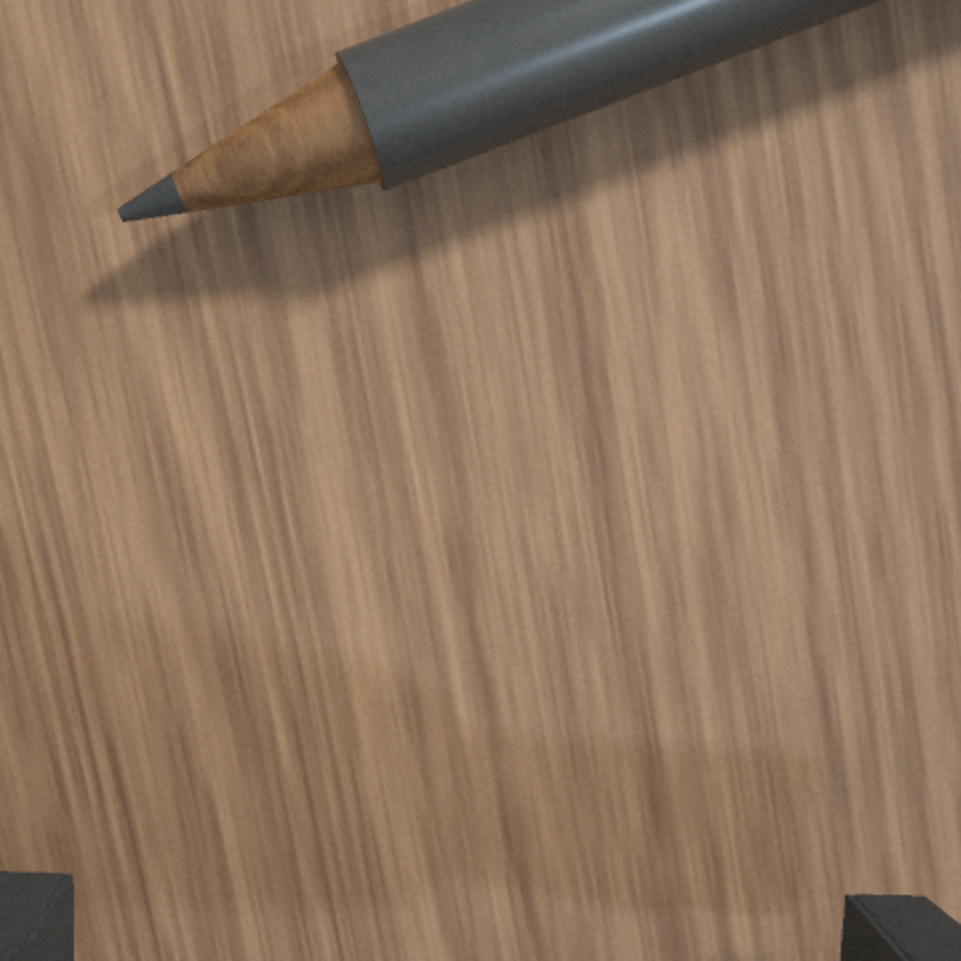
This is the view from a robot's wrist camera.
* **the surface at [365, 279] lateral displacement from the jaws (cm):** 1 left
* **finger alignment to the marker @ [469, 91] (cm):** 0 right and 9 up
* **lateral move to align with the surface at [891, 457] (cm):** 5 right
